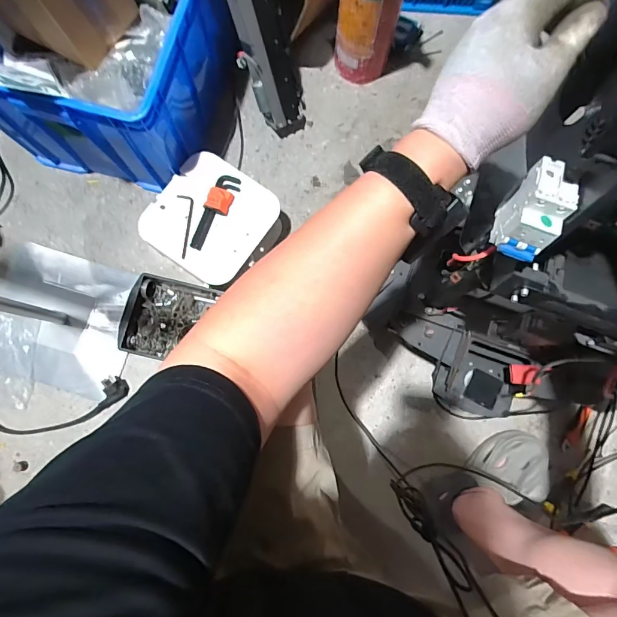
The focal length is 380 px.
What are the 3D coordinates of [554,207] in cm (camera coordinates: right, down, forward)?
(21.7, -8.9, 34.0)

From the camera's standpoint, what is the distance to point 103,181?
96.5 cm

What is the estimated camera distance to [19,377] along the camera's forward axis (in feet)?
2.841

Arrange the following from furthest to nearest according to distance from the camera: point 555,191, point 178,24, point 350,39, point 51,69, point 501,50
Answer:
point 350,39
point 51,69
point 178,24
point 555,191
point 501,50

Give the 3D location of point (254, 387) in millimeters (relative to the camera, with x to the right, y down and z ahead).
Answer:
(-38, 56, 272)

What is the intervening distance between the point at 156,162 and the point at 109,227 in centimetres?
21.7

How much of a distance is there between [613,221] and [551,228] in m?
0.099

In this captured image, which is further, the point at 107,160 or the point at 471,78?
the point at 107,160

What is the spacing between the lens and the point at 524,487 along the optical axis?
0.788m

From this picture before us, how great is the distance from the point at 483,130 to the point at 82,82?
725 millimetres

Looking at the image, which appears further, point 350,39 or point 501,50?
point 350,39

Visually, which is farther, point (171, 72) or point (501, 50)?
point (171, 72)

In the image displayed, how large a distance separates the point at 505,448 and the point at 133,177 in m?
1.040

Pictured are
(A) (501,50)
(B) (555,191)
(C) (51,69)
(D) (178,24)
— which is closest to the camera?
(A) (501,50)

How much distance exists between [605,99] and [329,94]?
32.58 inches

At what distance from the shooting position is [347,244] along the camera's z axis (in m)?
0.276

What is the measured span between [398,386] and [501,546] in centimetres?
35.2

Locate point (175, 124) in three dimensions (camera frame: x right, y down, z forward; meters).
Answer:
(-0.271, -0.377, 0.787)

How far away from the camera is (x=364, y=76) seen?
3.154 ft

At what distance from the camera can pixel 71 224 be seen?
3.082 feet

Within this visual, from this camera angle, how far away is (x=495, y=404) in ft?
2.559

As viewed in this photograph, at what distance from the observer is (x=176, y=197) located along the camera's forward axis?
0.828 metres

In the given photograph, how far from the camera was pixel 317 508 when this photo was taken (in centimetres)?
40.5
